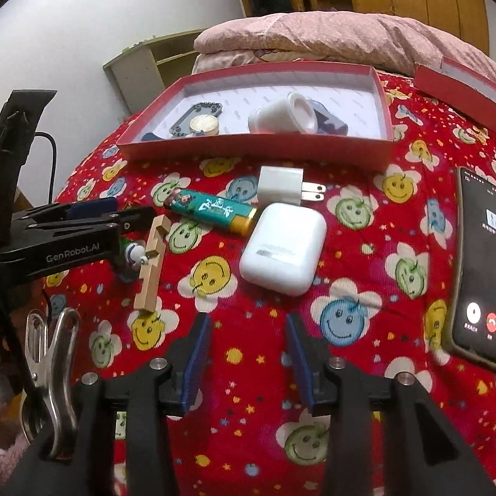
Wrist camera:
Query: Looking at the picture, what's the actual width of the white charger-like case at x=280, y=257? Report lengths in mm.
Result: 41 millimeters.
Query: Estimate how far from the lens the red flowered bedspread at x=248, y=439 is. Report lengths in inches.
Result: 4.1 inches.
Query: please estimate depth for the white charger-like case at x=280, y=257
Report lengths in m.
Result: 0.126 meters.
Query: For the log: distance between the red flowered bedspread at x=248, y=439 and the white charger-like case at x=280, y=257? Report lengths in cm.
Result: 10.5 centimeters.
